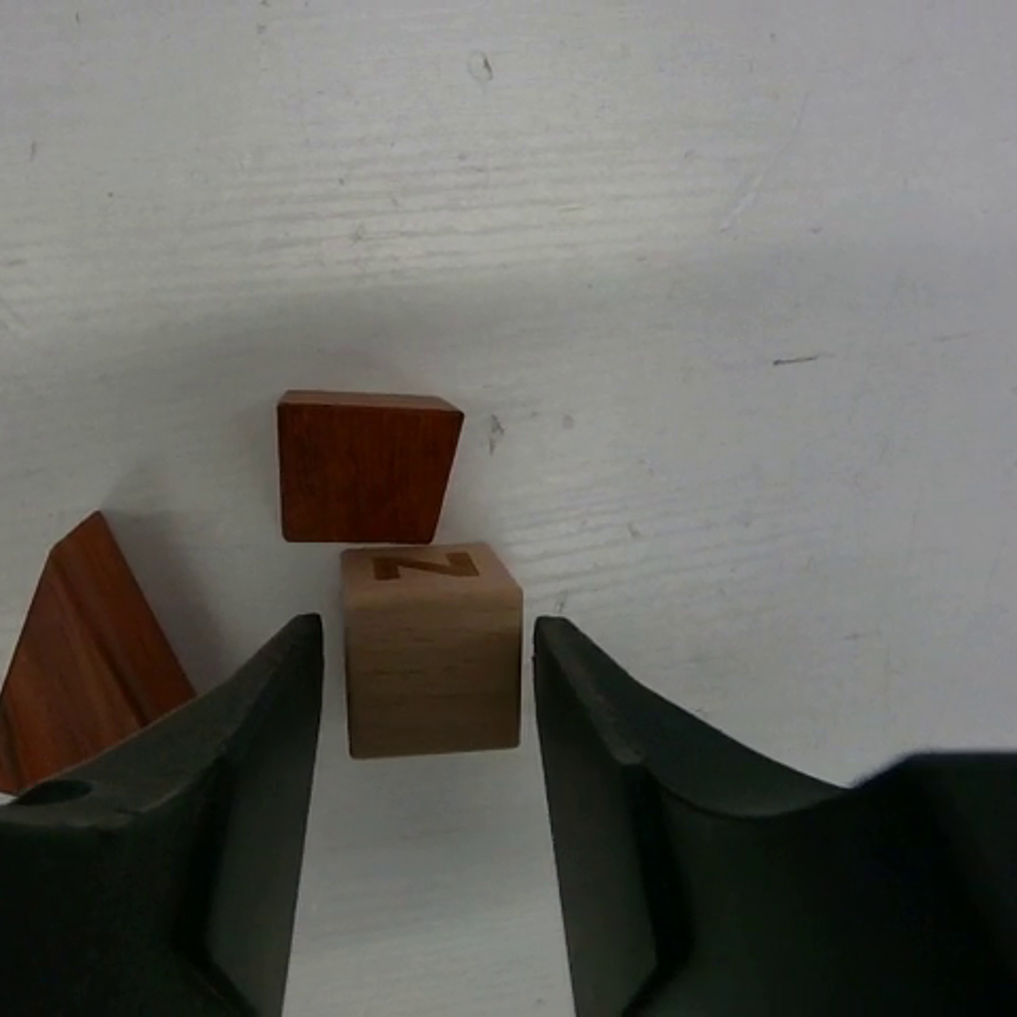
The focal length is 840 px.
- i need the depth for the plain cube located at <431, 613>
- About 135mm from the camera.
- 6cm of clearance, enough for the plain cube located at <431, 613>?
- yes
